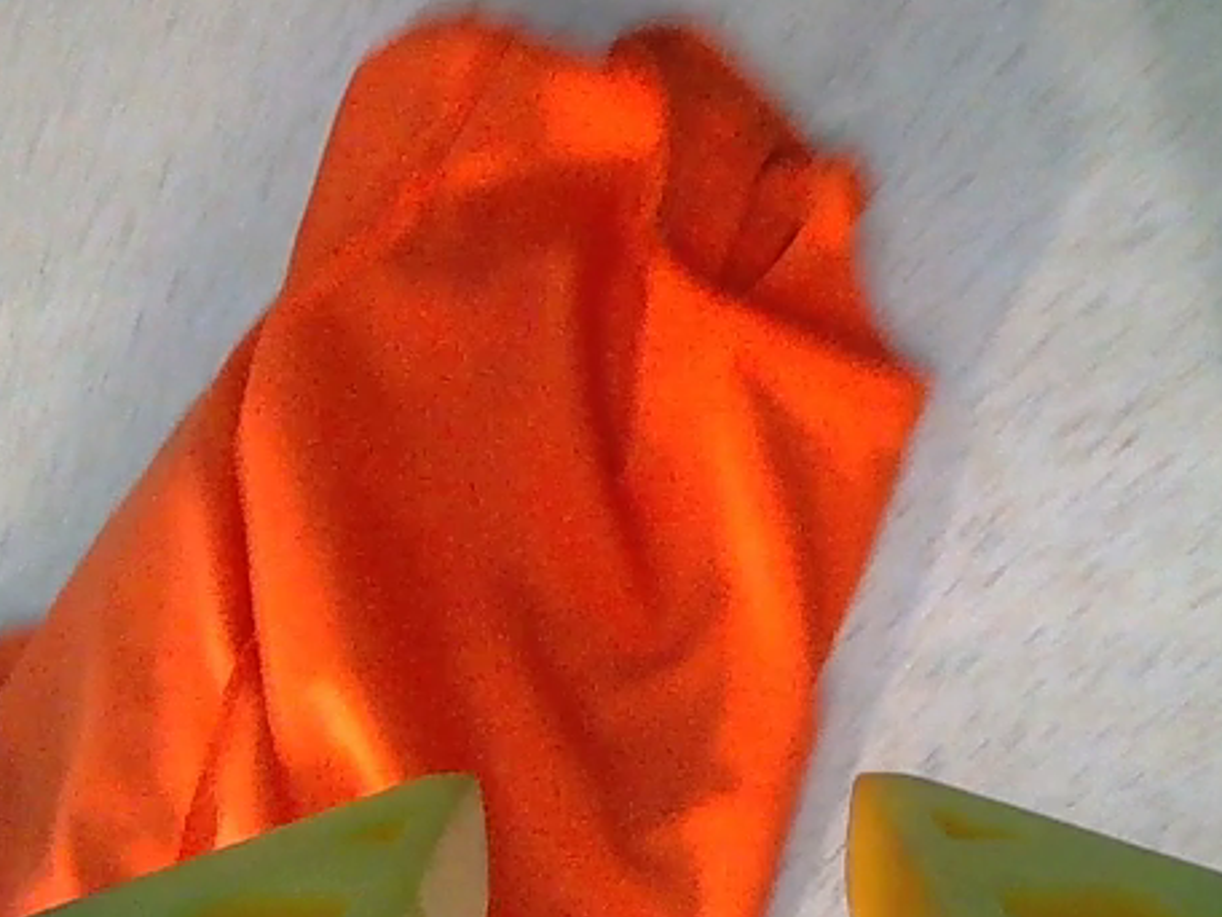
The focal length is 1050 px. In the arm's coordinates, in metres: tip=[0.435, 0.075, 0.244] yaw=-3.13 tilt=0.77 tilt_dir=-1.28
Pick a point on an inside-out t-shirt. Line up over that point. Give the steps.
Inside-out t-shirt: pixel (566, 454)
Spot straight below the gripper: (871, 759)
Error right in the image ≈ -0.086 m
Error up in the image ≈ 0.093 m
Image right, in the arm's axes = (cos(yaw), sin(yaw)) = (cos(-3.13), sin(-3.13)) = (-1.000, -0.012)
Image up, in the arm's axes = (-sin(yaw), cos(yaw)) = (0.012, -1.000)
Move = error right × image right + error up × image up = -0.086 × (-1.000, -0.012) + 0.093 × (0.012, -1.000) = (0.087, -0.092) m
Target = tip + move = (0.435, 0.075) + (0.087, -0.092) = (0.522, -0.017) m
Distance to move = √(0.087² + (-0.092)²) = 0.127 m
Lined up to begin with (within 0.02 m)? 0.127 ≥ 0.02, so no
